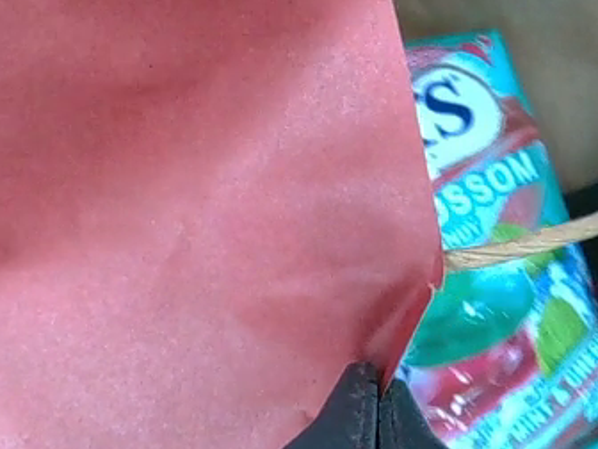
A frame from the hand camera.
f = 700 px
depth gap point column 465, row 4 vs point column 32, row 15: 122 mm.
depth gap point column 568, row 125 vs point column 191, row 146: 111 mm.
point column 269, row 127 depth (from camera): 180 mm.
